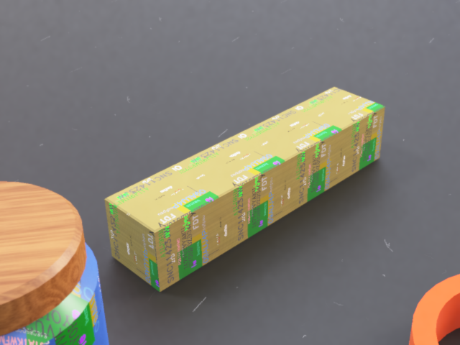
Operator: Tell me how far it is between the box near x=241, y=185 and the surface at x=129, y=241. [m]
Robot: It comes to 0.065 m.
Operator: Tell me how far it is between the surface at x=70, y=186 and the surface at x=191, y=329. [m]
Robot: It comes to 0.151 m.
Operator: Tell me how far it is between the surface at x=160, y=6 and the surface at x=47, y=298. [m]
Robot: It comes to 0.564 m.
Operator: Tell me how far it is between the surface at x=407, y=260 and the surface at x=21, y=306. [m]
Robot: It comes to 0.237 m.
Operator: Which sits closer to the camera, the surface at x=21, y=306 or the box near x=241, y=185, in this frame?
Robot: Pretty sure it's the surface at x=21, y=306.
Operator: Tell me the distance from the viewpoint to the surface at x=407, y=260. [m]
Robot: It's roughly 0.386 m from the lens.
Operator: Please tell me whether the surface at x=129, y=241 or the surface at x=160, y=6 is farther from the camera.
Robot: I think the surface at x=160, y=6.
Operator: Do you think the surface at x=47, y=298 or the surface at x=70, y=186 is closer to the camera?
Robot: Looks like the surface at x=47, y=298.
